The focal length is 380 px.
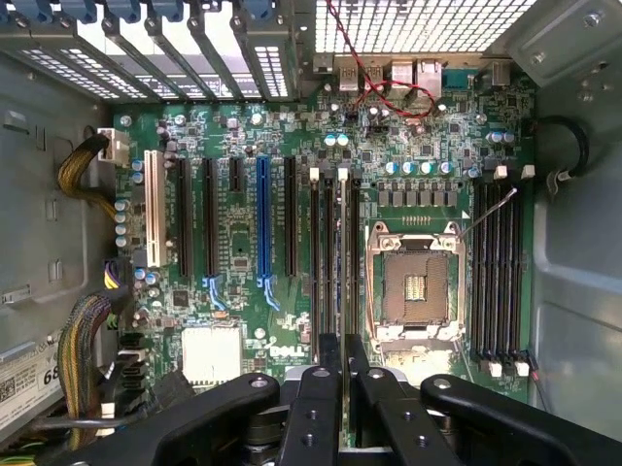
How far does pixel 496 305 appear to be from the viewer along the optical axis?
296mm

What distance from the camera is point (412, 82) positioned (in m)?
0.26

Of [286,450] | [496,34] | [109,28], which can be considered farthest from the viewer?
[496,34]

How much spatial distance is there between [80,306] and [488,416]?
21.8cm

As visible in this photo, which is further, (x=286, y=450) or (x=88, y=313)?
(x=88, y=313)

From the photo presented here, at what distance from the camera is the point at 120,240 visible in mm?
285

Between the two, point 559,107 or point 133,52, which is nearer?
point 133,52

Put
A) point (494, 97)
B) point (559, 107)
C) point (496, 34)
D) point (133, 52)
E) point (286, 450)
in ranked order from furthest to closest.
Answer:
1. point (494, 97)
2. point (559, 107)
3. point (496, 34)
4. point (133, 52)
5. point (286, 450)

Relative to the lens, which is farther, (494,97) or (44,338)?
(494,97)

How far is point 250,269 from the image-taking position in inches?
11.69

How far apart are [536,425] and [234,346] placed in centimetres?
24.1

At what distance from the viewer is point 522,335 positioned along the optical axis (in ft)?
0.97

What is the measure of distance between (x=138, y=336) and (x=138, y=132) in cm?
15.8

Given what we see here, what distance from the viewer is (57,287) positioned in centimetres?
23.9

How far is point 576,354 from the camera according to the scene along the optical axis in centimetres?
24.7

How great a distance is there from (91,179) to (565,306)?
0.35m

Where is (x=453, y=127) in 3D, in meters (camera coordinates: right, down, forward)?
(0.108, -0.083, 0.289)

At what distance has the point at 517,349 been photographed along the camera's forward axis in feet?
0.96

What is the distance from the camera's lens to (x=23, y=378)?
0.698ft

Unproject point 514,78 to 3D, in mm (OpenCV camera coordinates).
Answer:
(153, -120, 284)

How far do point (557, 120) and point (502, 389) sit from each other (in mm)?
205

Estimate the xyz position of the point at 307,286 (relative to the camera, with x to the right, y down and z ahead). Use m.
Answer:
(-0.002, 0.038, 0.297)

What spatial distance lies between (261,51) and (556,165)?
21.5 centimetres
